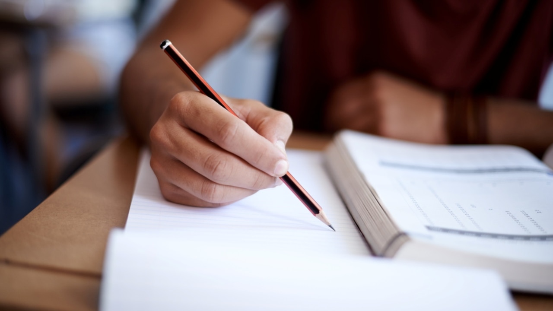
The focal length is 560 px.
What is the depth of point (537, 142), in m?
0.598
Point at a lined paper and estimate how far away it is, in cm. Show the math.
Pixel: (254, 213)
Endpoints: (131, 206), (351, 218)
Size in pixels = √((351 - 131)² + (218 - 206)²) = 220 px
Actual size ≈ 15.4 cm
Depth = focal length · actual size / size in pixels = 560 · 15.4 / 220 = 39.2 cm
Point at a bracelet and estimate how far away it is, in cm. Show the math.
Pixel: (466, 119)
Endpoints: (460, 94), (471, 143)
Size in pixels = √((471 - 460)² + (143 - 94)²) = 50 px
Actual size ≈ 5.4 cm
Depth = focal length · actual size / size in pixels = 560 · 5.4 / 50 = 60.5 cm
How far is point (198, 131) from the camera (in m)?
0.382
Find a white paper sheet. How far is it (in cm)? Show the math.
Pixel: (269, 257)
Endpoints: (110, 240), (505, 287)
Size in pixels = √((505 - 110)² + (287 - 240)²) = 398 px
Actual size ≈ 22.3 cm
Depth = focal length · actual size / size in pixels = 560 · 22.3 / 398 = 31.4 cm
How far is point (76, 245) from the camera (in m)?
0.354
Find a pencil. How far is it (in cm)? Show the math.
Pixel: (222, 103)
Endpoints: (164, 41), (333, 229)
Size in pixels = √((333 - 164)² + (229 - 41)²) = 253 px
Actual size ≈ 17.8 cm
Depth = focal length · actual size / size in pixels = 560 · 17.8 / 253 = 39.4 cm
